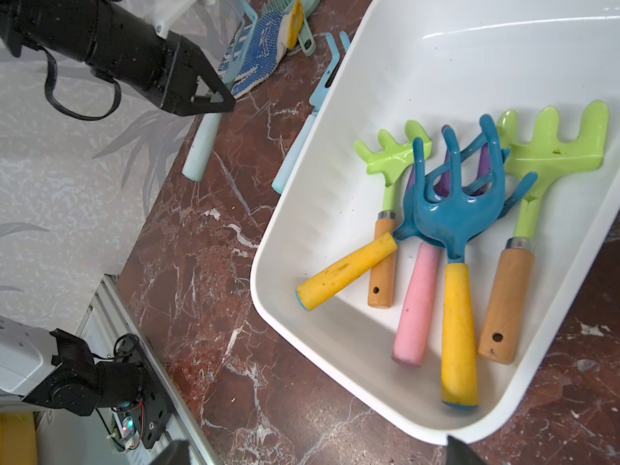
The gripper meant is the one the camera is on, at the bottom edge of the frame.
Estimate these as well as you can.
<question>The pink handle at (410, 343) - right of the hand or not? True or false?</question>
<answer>True</answer>
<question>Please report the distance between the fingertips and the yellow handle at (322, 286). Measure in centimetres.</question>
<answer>20.0 cm</answer>
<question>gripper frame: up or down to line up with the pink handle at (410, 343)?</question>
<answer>Down</answer>
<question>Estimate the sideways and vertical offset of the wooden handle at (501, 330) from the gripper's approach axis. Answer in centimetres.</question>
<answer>13.3 cm right, 4.8 cm down</answer>
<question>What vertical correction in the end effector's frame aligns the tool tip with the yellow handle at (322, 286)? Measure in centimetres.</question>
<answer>5.3 cm down</answer>
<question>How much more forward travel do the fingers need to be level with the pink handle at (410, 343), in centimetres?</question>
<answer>14.8 cm</answer>
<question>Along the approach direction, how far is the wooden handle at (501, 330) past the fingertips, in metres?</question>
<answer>0.125 m</answer>
